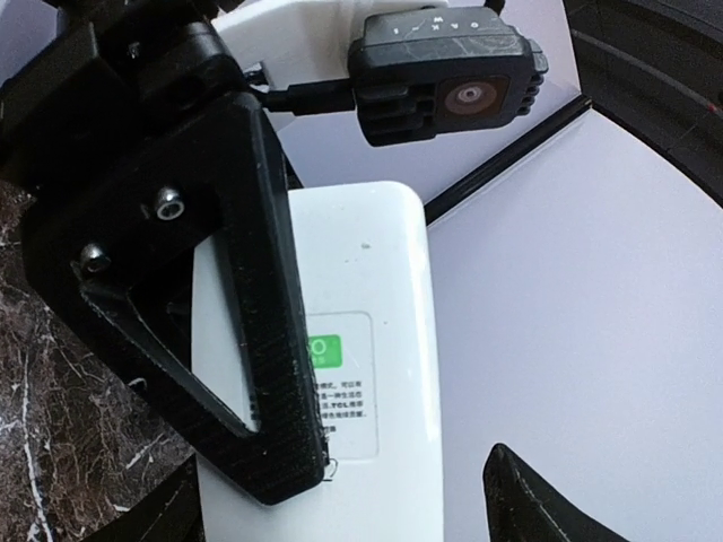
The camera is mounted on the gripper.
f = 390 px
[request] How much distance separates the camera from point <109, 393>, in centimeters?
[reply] 40.4 cm
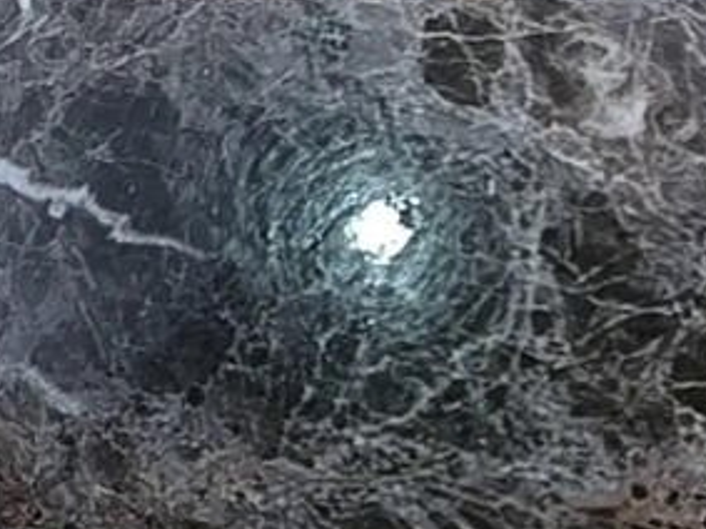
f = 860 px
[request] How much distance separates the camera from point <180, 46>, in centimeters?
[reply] 16.2 cm
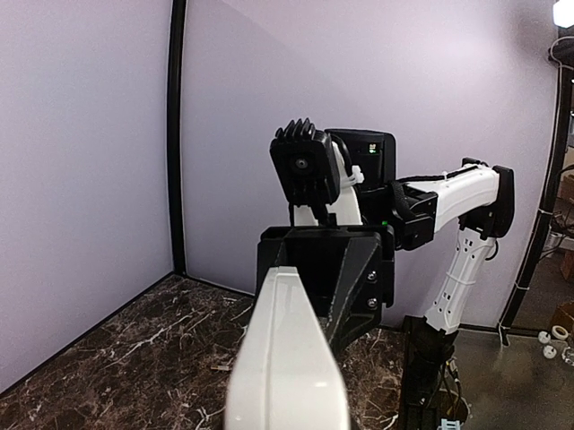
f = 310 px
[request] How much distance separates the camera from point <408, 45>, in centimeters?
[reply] 57.6 cm
